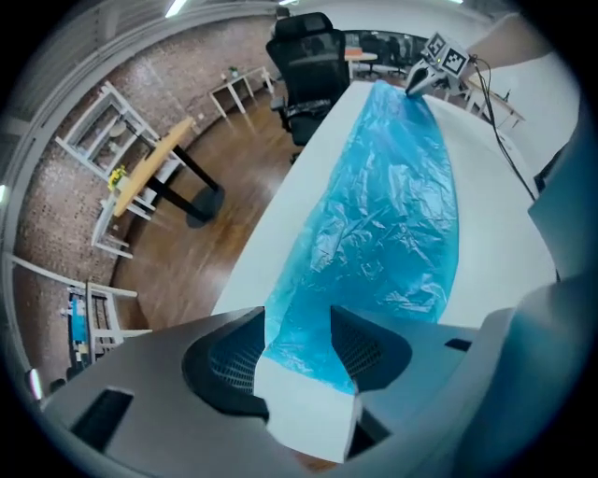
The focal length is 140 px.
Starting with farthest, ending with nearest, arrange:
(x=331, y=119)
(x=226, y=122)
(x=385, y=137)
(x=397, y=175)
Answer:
(x=226, y=122), (x=331, y=119), (x=385, y=137), (x=397, y=175)

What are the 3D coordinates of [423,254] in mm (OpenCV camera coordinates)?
(138, 20, 121)

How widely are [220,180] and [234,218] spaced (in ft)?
2.189

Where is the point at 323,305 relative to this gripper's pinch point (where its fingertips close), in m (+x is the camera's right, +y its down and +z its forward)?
(0.017, 0.010, 0.008)

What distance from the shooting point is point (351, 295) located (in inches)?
4.96

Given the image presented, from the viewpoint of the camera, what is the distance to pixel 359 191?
0.152 m

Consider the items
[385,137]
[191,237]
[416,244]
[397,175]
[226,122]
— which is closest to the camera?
[416,244]

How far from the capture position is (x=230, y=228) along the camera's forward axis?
1.182 meters

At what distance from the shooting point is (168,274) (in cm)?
118.2

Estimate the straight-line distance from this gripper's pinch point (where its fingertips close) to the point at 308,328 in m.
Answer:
0.031

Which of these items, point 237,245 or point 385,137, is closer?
point 385,137

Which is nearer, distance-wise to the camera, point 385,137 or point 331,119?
point 385,137

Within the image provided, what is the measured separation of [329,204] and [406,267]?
10.3cm

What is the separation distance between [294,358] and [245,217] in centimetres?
119.4

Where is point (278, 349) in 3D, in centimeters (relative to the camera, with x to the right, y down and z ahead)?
(-1.6, 10.9, 11.2)

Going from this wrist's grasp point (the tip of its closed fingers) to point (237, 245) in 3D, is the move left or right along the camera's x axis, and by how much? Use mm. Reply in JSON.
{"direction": "left", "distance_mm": 482}

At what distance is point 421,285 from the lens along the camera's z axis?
10.1cm

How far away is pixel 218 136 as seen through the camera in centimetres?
210.2

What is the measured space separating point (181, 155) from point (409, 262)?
1588 millimetres

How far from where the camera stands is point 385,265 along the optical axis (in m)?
0.118

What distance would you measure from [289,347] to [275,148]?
69.70 inches

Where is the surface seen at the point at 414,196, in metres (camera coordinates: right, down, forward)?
(0.139, -0.046, 0.134)

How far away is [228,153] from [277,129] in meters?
0.755

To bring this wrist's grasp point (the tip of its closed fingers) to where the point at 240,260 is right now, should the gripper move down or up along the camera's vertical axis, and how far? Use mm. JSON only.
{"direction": "up", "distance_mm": 25}

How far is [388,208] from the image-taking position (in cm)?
13.7

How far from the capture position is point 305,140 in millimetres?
732
